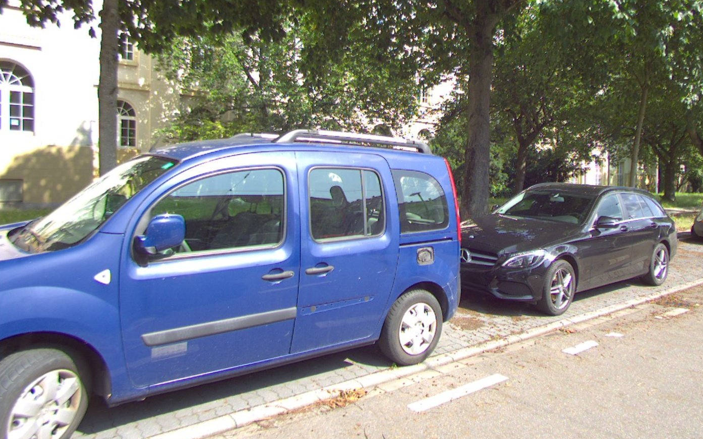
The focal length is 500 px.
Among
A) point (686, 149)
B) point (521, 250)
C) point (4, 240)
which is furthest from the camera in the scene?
point (686, 149)

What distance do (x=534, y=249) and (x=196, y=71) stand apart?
78.2 feet

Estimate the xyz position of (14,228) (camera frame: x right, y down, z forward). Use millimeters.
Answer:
(-2333, 56, 3575)

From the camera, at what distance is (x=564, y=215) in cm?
785

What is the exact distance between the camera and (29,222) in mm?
3859

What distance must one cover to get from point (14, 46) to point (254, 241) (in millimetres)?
16595

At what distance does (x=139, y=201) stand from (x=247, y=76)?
2240 centimetres

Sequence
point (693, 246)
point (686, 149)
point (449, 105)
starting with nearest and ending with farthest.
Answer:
point (693, 246), point (449, 105), point (686, 149)

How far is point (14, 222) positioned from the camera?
3.81 metres

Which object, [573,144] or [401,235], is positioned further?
[573,144]

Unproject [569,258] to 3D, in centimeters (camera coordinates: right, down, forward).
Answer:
(255, 44, 577)

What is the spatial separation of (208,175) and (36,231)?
3.66ft

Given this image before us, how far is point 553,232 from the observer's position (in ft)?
19.4

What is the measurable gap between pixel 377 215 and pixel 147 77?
77.1 feet

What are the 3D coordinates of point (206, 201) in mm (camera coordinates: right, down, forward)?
(-913, -113, 3200)

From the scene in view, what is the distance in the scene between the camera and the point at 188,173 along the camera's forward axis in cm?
310

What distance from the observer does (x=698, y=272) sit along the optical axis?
834cm

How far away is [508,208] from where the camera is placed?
7.47 m

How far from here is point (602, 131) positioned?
2643 cm

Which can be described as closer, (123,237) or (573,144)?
(123,237)

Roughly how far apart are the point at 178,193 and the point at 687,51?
12358 millimetres

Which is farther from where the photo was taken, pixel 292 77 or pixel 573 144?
pixel 573 144

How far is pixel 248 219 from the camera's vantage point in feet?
14.4
